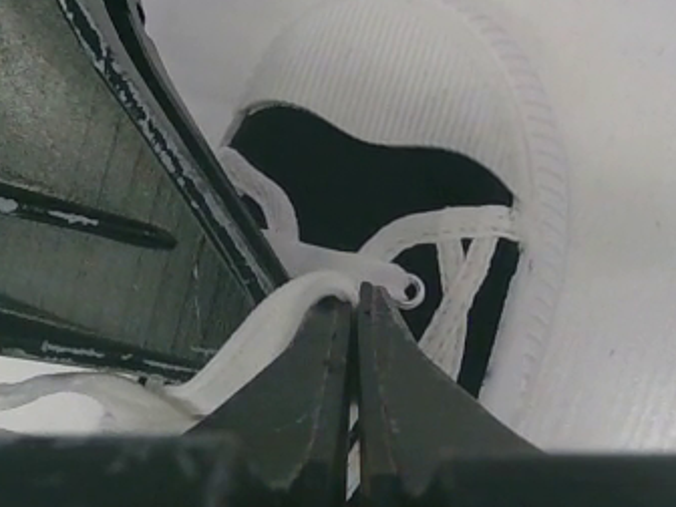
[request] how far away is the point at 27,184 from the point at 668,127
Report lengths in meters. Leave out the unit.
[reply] 0.166
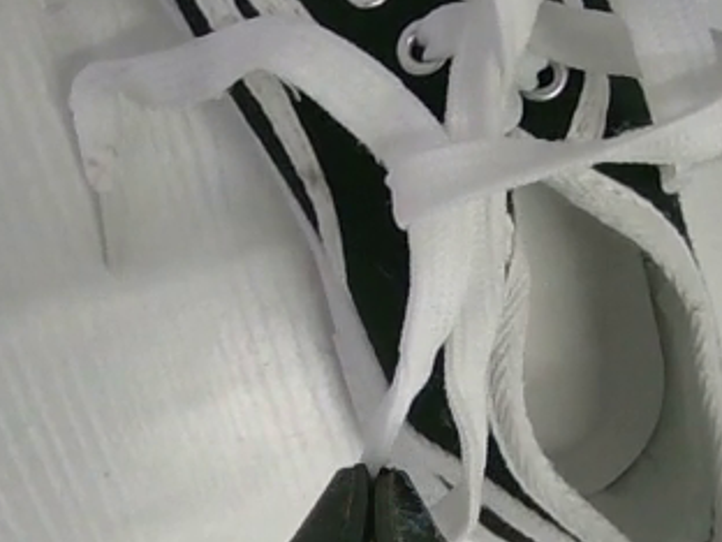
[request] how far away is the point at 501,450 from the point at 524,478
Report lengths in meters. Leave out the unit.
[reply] 0.006
